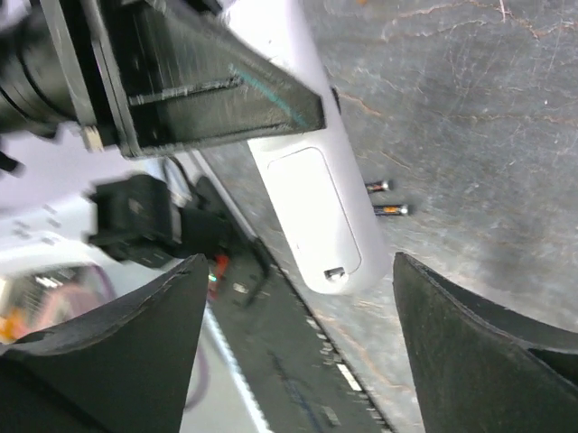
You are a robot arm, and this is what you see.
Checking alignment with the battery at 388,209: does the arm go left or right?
Confirmed: right.
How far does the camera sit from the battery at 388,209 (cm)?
That's 32.4 cm.
